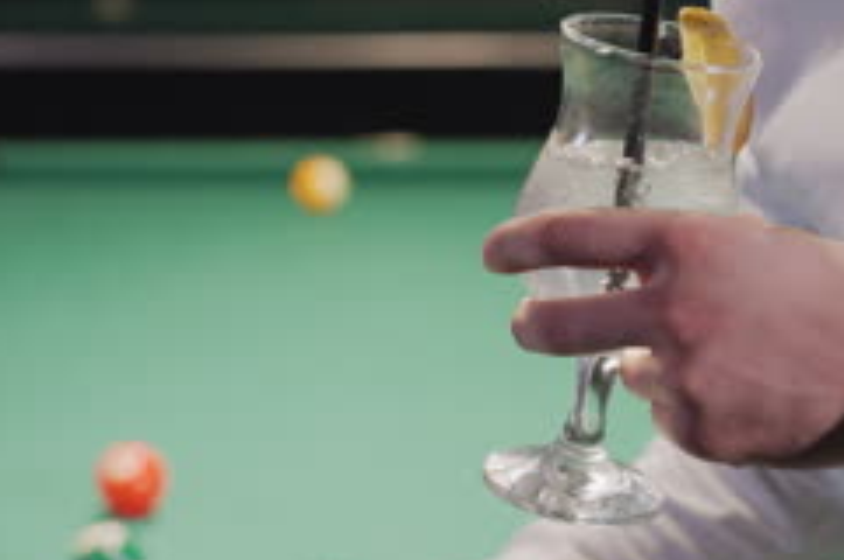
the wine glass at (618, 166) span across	8.6 cm
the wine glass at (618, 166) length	20.2 cm
